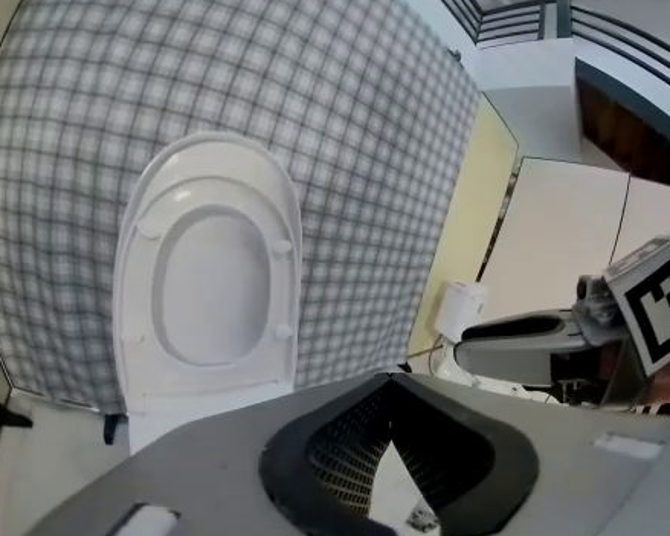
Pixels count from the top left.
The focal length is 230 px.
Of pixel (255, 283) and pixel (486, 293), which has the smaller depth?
Pixel (255, 283) sits closer.
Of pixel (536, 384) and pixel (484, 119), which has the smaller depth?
Pixel (536, 384) sits closer.
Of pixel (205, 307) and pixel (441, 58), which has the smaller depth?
Pixel (205, 307) sits closer.
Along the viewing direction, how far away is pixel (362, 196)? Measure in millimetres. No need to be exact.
Looks like 828 millimetres.
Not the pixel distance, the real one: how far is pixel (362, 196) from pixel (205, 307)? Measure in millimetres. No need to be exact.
Approximately 624 millimetres.
